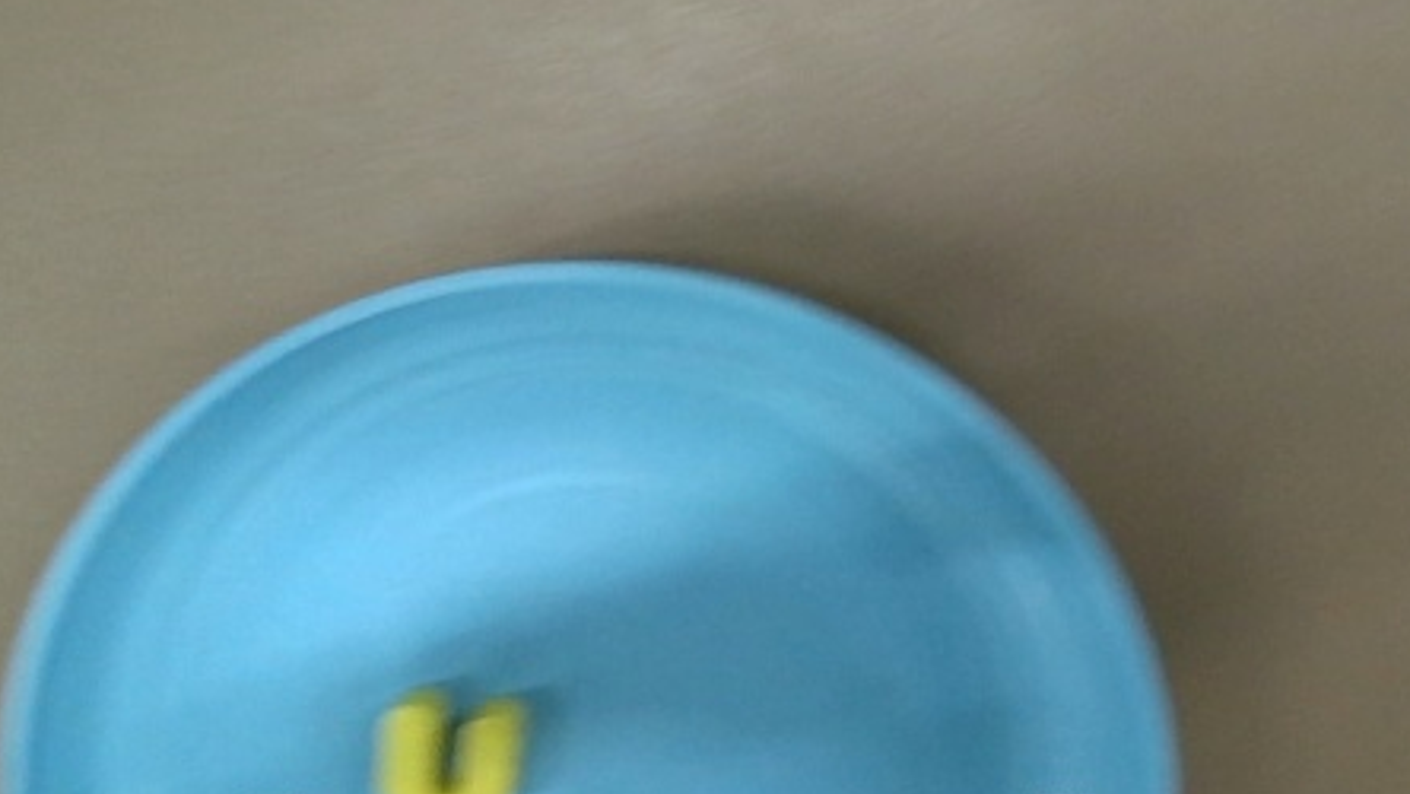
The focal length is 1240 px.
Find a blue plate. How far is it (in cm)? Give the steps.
Position in the image: (808, 627)
Edges: (7, 687), (1160, 687)
Size in the image = 1160 - 7 = 1153 px
Actual size ~ 19.0 cm
Distance = focal length * actual size / size in the image = 1240 * 19.0 / 1153 = 20.4 cm
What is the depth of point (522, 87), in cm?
20.9
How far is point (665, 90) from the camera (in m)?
0.210
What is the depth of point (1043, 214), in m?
0.214
